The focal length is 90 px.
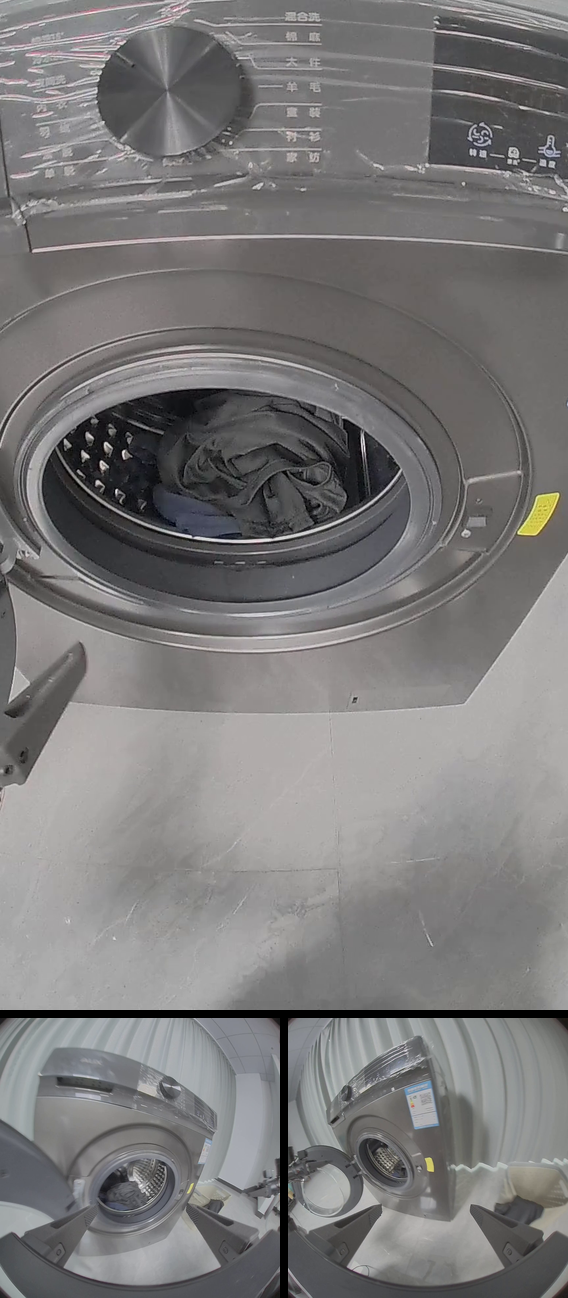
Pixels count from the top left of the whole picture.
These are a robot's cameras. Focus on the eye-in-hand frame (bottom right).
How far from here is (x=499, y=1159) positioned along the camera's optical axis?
2.830ft

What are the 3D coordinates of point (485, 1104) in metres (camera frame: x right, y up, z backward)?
(0.478, 0.443, -0.651)

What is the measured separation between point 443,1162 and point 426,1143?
0.08m

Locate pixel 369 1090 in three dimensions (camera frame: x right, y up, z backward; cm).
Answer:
(-17.3, 20.1, -21.2)

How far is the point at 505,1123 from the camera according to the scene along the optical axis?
65.6 centimetres

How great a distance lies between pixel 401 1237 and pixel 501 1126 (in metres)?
1.11

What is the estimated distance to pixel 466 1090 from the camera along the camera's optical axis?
23.01 inches

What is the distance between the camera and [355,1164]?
1.517ft

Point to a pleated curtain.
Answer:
(504, 1091)

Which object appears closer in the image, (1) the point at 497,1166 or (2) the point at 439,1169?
(2) the point at 439,1169

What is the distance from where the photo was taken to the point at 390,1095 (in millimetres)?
216

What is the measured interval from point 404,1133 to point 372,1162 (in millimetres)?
379

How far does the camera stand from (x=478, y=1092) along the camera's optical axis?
593 mm

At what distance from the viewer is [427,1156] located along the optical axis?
30.2 centimetres

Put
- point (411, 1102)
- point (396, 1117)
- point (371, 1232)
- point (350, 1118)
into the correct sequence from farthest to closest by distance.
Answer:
point (371, 1232)
point (350, 1118)
point (396, 1117)
point (411, 1102)

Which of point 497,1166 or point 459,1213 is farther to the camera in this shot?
point 497,1166

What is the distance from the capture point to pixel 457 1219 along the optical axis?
55.7cm

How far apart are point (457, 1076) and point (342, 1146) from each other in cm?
93.2
